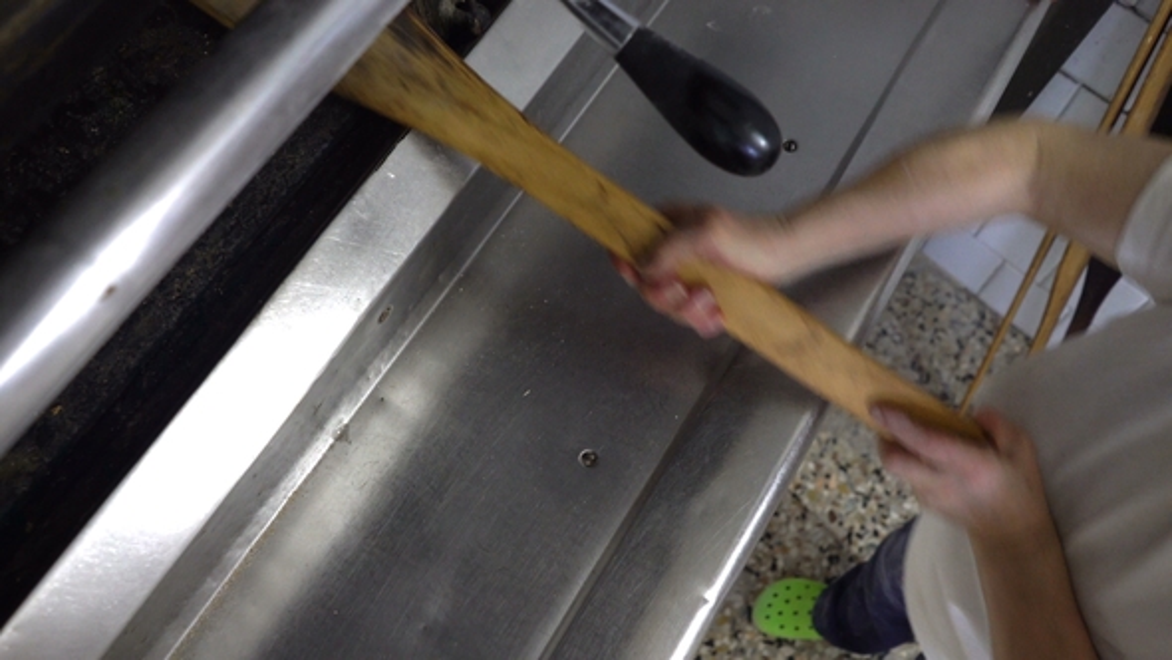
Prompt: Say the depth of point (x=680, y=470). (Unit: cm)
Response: 101.7 centimetres.

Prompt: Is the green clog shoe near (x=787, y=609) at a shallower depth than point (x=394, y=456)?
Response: No.

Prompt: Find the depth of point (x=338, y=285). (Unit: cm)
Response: 87.5 centimetres.

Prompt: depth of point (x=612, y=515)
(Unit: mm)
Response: 1026 millimetres.

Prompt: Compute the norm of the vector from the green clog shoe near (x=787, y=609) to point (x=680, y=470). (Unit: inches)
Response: 37.8 inches.

